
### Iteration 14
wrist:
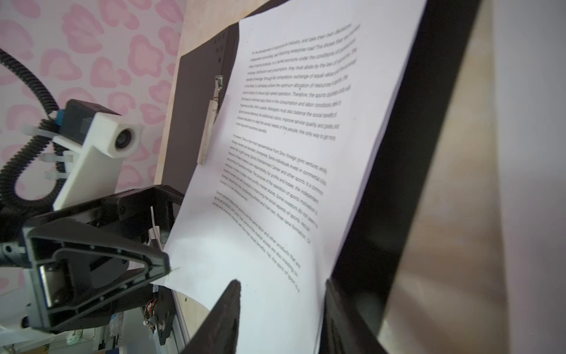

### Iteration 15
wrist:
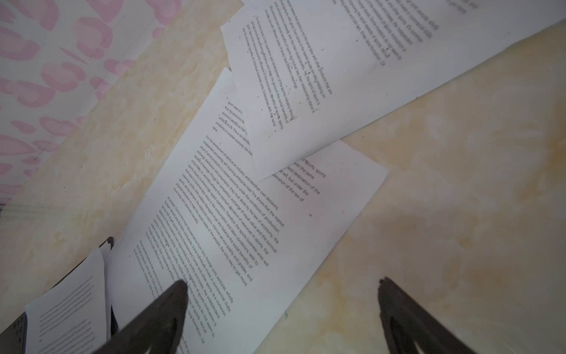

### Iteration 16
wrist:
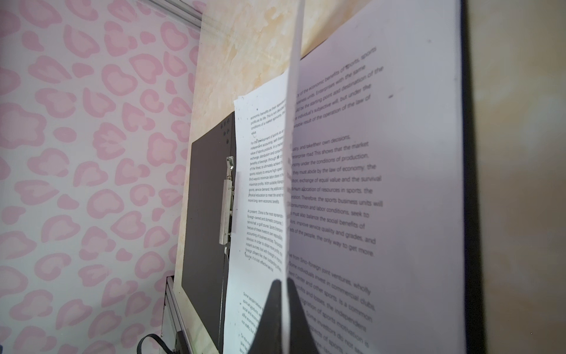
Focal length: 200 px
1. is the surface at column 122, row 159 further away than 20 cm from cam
yes
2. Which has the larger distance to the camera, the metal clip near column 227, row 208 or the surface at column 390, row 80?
metal clip near column 227, row 208
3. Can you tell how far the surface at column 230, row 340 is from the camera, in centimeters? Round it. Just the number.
22
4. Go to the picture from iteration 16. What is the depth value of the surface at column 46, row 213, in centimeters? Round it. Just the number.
45
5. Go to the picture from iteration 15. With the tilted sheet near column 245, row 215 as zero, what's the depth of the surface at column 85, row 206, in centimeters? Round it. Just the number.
15
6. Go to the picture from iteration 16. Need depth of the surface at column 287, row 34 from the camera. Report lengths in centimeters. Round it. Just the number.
20
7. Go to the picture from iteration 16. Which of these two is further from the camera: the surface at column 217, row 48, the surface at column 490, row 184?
surface at column 217, row 48
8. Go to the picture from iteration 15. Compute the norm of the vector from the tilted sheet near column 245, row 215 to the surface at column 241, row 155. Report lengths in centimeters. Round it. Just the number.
6
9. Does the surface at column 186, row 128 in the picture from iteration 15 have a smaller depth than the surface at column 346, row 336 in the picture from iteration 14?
no
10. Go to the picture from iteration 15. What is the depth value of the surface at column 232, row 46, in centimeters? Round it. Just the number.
25
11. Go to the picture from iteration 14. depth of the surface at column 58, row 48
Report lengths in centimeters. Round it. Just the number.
42
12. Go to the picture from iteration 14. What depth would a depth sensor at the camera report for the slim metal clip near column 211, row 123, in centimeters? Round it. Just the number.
22
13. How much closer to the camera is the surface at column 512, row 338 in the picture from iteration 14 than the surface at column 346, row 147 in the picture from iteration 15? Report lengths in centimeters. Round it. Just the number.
9
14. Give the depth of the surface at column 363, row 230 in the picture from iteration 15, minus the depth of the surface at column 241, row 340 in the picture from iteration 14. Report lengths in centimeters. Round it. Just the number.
-3
